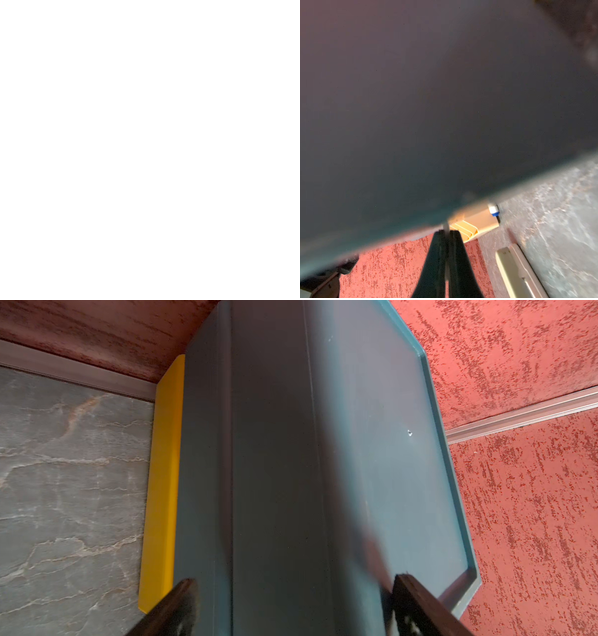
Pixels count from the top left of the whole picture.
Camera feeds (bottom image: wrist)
The yellow strip seen at (163, 480) lies ahead of the gripper tips, along the gripper axis, by 11 cm.
Relative to the gripper, the yellow strip seen at (163, 480) is on the left.
